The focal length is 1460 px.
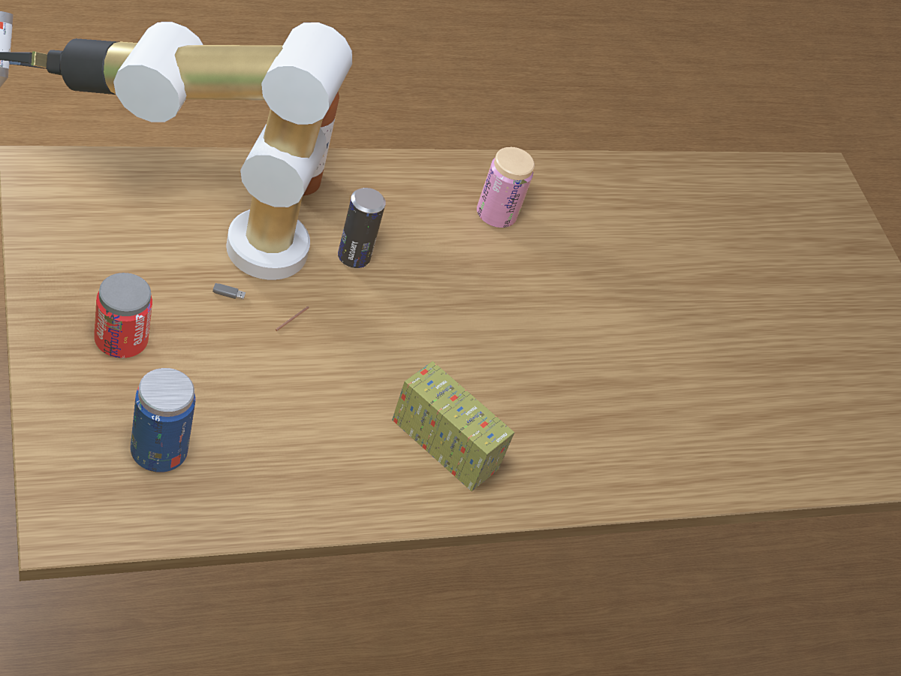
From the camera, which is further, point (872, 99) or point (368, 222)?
point (872, 99)

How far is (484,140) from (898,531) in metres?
1.456

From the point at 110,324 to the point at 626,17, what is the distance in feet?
9.015

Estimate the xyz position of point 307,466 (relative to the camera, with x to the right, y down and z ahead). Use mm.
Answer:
(-200, 179, 2036)

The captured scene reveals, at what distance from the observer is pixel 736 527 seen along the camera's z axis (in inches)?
127.98

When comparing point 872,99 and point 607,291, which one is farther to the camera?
point 872,99

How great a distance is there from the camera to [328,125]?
7.456ft

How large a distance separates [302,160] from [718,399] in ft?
2.475

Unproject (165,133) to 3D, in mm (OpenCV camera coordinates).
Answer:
(-712, -511, 3640)

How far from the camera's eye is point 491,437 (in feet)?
6.631

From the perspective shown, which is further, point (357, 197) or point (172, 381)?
point (357, 197)

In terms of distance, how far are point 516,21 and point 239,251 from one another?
2253 mm

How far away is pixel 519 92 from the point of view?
13.304 feet

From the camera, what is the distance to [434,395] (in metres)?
2.046

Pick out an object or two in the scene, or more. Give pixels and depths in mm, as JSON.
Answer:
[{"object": "can", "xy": [361, 227], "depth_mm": 2221}]

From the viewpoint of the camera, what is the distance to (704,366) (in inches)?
91.78

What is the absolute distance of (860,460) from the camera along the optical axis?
2277 millimetres

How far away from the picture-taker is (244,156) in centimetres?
240.0
